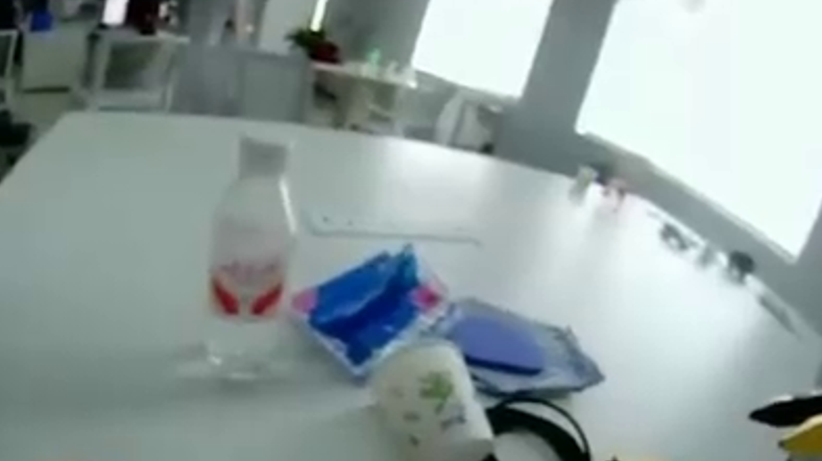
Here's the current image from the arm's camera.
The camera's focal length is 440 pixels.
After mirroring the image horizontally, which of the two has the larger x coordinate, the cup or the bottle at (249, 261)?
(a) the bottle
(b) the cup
(a)
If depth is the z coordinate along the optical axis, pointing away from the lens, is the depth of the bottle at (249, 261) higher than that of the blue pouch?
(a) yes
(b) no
(b)
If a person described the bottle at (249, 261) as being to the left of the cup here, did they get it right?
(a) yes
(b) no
(a)
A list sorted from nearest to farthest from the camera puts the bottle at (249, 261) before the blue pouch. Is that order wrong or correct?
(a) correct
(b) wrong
(a)
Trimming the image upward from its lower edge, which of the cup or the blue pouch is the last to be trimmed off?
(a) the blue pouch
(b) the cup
(a)
